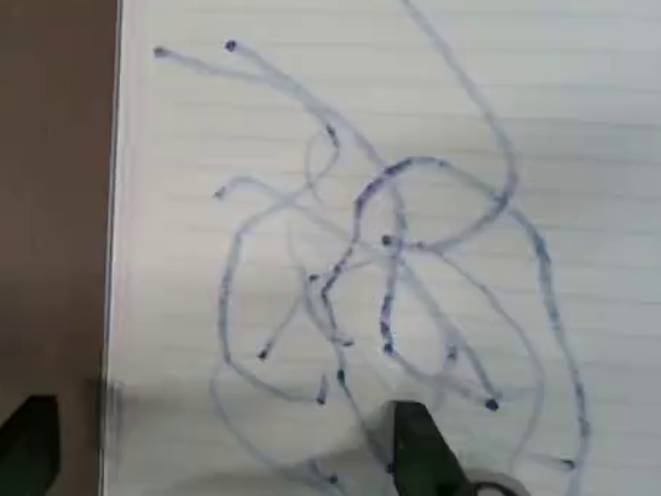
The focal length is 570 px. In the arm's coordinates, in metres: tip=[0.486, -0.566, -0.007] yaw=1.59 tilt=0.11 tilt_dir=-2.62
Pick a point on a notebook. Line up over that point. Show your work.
Notebook: pixel (413, 174)
Spot straight below the gripper: (228, 407)
Gap right in the image ≈ 0.047 m
Gap up in the image ≈ 0.063 m
Image right, in the arm's axes = (cos(yaw), sin(yaw)) = (cos(1.59), sin(1.59)) = (-0.019, 1.000)
Image up, in the arm's axes = (-sin(yaw), cos(yaw)) = (-1.000, -0.019)
Move = gap right × image right + gap up × image up = 0.047 × (-0.019, 1.000) + 0.063 × (-1.000, -0.019) = (-0.064, 0.046) m
New position = tip + move = (0.486, -0.566) + (-0.064, 0.046) = (0.422, -0.520) m
Length of the move = √((-0.064)² + 0.046²) = 0.079 m
Lined up to begin with (within 0.02 m)? 0.079 ≥ 0.02, so no
